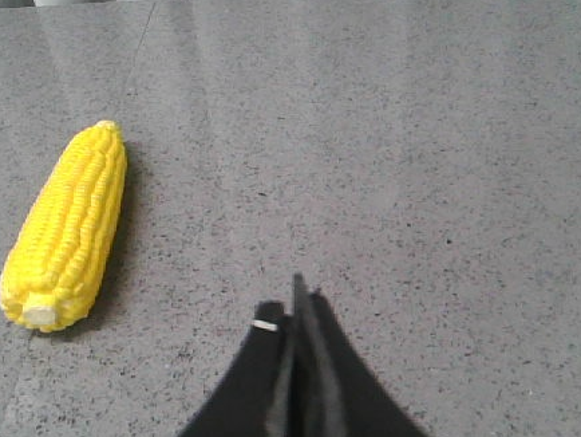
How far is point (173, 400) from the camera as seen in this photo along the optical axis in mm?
329

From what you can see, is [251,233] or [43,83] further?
[43,83]

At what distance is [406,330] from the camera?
35.2 centimetres

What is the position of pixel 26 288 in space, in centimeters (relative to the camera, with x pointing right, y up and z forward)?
(-13.3, -3.5, 33.6)

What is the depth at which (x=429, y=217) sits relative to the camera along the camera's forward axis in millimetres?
418

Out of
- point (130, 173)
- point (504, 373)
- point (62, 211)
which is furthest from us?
point (130, 173)

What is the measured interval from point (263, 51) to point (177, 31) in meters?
0.10

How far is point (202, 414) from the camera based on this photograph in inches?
3.16

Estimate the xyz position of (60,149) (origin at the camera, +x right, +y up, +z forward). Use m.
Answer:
(-0.175, 0.053, 0.500)

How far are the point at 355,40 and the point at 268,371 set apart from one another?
1.833 feet

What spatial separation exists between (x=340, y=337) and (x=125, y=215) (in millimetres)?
359

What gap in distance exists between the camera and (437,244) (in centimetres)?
39.8

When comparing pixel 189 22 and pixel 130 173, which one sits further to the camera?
pixel 189 22

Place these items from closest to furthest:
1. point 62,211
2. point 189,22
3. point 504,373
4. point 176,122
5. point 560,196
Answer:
point 504,373 → point 62,211 → point 560,196 → point 176,122 → point 189,22

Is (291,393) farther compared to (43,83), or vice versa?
(43,83)

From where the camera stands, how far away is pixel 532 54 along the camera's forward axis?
571 millimetres

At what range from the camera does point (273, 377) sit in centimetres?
8.8

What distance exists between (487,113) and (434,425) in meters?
0.27

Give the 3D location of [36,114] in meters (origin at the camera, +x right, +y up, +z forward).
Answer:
(-0.210, 0.086, 0.541)

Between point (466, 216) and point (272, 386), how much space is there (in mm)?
350

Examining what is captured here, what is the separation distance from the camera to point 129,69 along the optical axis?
1.952 feet

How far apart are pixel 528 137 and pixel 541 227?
0.319 feet

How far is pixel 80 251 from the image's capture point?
1.150ft
